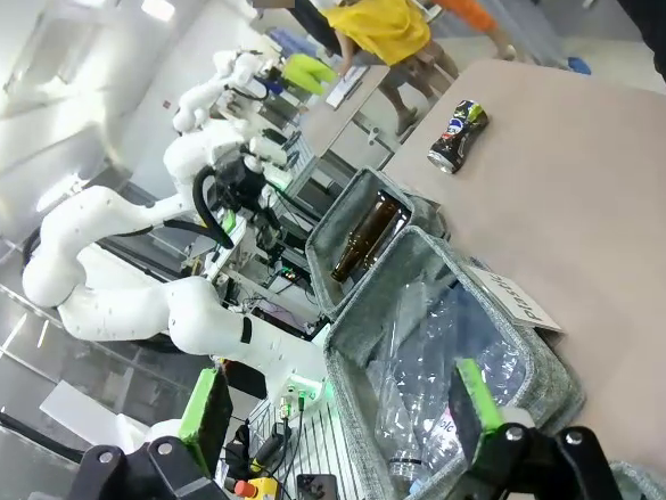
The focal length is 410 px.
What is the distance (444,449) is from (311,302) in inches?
87.00

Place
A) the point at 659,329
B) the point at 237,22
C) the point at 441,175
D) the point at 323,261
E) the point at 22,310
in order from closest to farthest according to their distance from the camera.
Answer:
the point at 659,329 → the point at 441,175 → the point at 323,261 → the point at 22,310 → the point at 237,22

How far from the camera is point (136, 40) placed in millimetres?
3282

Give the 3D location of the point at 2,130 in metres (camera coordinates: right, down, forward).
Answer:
(-2.114, -0.793, 1.987)

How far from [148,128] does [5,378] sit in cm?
365.3

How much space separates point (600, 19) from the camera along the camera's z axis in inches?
68.07

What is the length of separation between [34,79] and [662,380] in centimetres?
308.9

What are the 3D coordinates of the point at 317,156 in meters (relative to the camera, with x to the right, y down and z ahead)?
(-0.083, -0.493, 2.158)

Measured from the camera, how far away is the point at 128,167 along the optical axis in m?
4.957

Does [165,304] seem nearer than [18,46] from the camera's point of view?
Yes

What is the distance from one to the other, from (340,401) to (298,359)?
441mm

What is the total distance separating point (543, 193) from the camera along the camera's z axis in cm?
49.5

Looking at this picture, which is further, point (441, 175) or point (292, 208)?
point (292, 208)

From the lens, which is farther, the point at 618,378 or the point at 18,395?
the point at 18,395

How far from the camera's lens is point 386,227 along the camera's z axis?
2.445 feet

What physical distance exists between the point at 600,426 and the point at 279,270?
2.303 metres

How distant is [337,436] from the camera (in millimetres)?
803

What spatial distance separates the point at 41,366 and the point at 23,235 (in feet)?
4.593

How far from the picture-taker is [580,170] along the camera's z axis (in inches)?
17.97

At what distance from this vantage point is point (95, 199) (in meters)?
0.772

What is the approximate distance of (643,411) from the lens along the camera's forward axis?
257 mm

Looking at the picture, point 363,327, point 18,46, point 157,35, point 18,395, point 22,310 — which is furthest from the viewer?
point 157,35

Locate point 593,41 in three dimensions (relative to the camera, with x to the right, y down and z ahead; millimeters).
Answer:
(1410, -1139, 1734)
